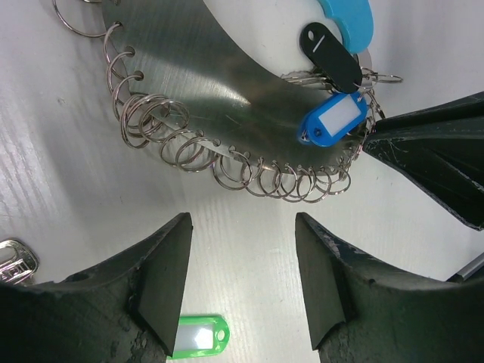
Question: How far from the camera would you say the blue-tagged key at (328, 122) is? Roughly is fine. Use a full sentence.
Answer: The distance from the camera to the blue-tagged key at (328, 122) is 18 cm.

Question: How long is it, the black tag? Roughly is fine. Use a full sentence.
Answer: The true length of the black tag, not its pixel size, is 5 cm.

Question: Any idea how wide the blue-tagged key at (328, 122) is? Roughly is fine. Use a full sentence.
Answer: Width-wise, the blue-tagged key at (328, 122) comes in at 2 cm.

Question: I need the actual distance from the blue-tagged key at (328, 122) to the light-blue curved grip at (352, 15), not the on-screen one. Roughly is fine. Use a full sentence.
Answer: Measured point to point, the blue-tagged key at (328, 122) and the light-blue curved grip at (352, 15) are 7 cm apart.

